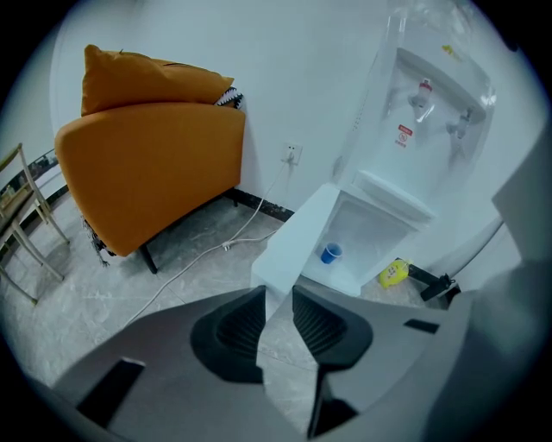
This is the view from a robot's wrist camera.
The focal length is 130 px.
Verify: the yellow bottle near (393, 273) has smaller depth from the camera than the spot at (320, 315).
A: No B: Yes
A: No
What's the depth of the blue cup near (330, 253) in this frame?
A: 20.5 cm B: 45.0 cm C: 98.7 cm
B: 45.0 cm
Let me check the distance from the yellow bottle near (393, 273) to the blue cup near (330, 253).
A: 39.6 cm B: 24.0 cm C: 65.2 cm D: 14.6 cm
A: 39.6 cm
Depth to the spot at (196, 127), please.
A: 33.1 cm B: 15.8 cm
A: 33.1 cm
